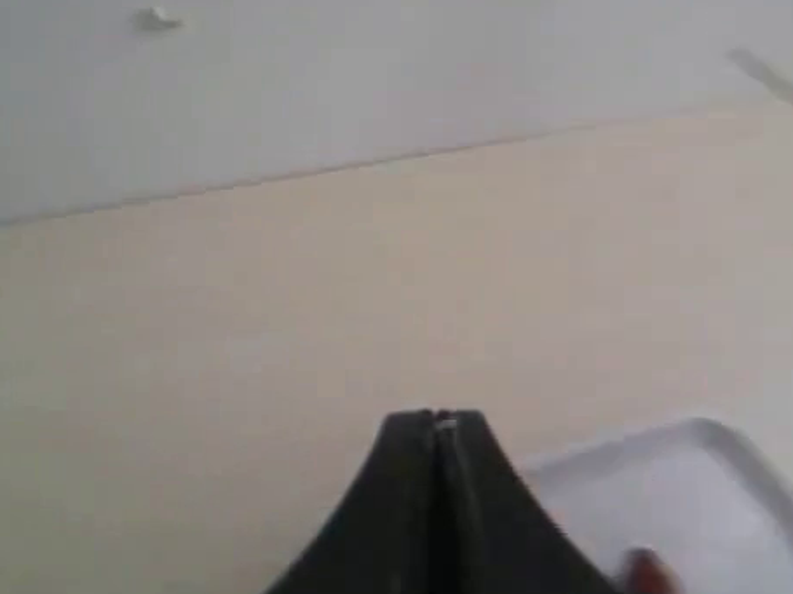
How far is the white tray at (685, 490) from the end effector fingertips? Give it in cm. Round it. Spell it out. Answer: thirty-six centimetres
